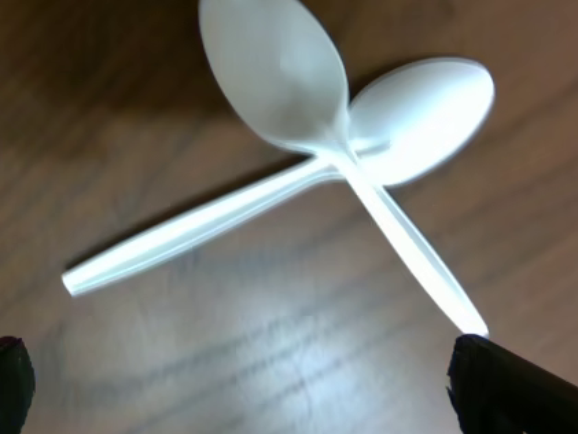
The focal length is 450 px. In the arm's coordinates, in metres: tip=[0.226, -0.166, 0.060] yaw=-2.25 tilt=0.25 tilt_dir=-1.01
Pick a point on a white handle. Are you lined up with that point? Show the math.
White handle: pixel (201, 224)
Going straight down, the gripper lands at: (216, 264)
Offset right in the image ≈ -0.006 m
Offset up in the image ≈ 0.016 m
Image right, in the arm's axes = (cos(yaw), sin(yaw)) = (cos(-2.25), sin(-2.25)) = (-0.628, -0.778)
Image up, in the arm's axes = (-sin(yaw), cos(yaw)) = (0.778, -0.628)
Move = offset right * image right + offset up * image up = -0.006 * (-0.628, -0.778) + 0.016 * (0.778, -0.628) = (0.016, -0.005) m
Goal = tip + move = (0.226, -0.166) + (0.016, -0.005) = (0.242, -0.171) m
Distance to move = sqrt(0.016^2 + (-0.005)^2) = 0.017 m
Lined up (within 0.02 m)? 0.017 < 0.02, so yes
